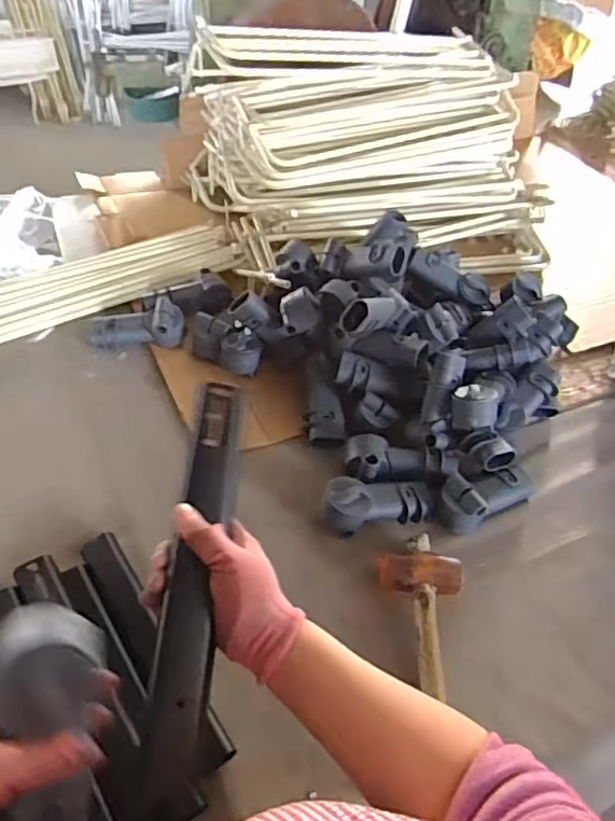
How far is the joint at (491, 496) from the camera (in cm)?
92.6
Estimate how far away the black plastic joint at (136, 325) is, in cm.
110.9
